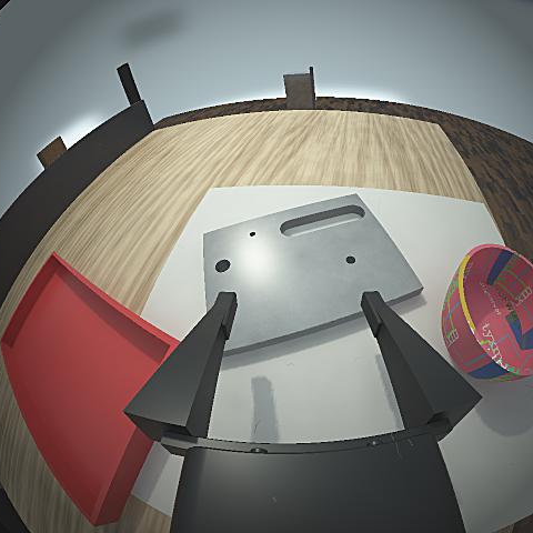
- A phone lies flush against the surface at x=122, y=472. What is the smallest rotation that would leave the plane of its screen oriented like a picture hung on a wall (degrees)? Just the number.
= 1
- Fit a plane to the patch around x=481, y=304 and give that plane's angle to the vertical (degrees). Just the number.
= 90
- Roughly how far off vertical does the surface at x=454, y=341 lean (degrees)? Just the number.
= 11
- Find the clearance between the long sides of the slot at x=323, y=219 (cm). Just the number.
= 2.2
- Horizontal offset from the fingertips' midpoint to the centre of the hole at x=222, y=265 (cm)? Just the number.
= 8.4
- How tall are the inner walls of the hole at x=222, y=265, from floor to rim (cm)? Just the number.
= 0.9
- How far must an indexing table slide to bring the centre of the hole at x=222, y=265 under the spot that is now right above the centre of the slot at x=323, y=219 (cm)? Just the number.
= 10.1
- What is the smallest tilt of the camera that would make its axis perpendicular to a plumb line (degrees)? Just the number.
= 51
